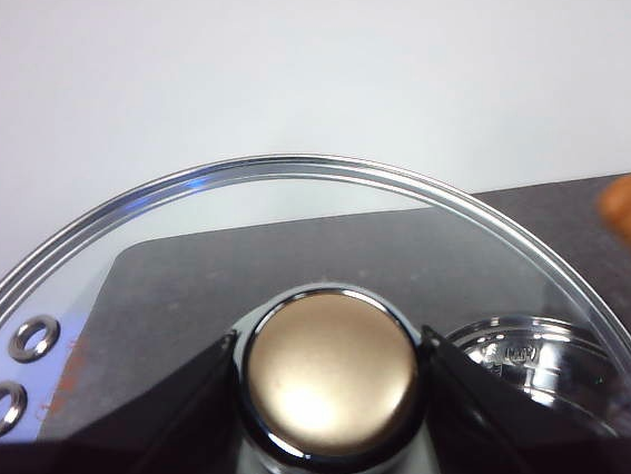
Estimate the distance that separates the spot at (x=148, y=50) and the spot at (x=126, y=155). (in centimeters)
Approximately 17.8 cm
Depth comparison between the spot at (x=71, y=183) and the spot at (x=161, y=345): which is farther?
The spot at (x=71, y=183)
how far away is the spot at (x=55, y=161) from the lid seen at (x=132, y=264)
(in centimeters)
Approximately 20.8 cm
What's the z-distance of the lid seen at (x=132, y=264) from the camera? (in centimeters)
Approximately 89.6 cm
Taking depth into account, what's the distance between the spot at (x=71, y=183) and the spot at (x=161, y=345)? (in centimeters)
Approximately 34.8 cm
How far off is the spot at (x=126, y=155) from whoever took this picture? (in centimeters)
Approximately 85.8 cm
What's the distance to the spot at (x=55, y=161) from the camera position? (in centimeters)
Approximately 84.9 cm
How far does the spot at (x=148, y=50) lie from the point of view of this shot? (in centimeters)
Approximately 77.5 cm
